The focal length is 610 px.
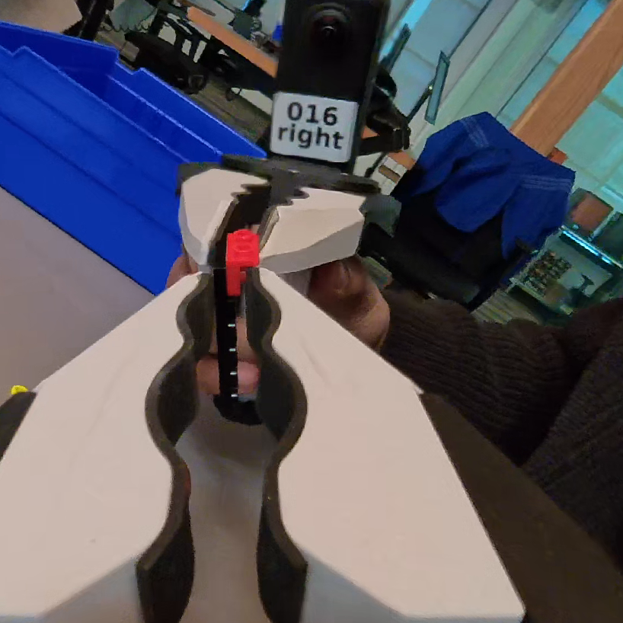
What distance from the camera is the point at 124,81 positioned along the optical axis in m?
0.590

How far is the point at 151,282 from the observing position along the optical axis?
445mm

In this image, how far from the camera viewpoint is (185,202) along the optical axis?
7.64 inches

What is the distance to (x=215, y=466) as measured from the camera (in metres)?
0.330

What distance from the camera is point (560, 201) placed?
260.9cm

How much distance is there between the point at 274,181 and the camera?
260 mm

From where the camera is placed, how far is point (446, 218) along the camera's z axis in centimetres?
259.9

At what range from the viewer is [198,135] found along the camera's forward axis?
0.600 m
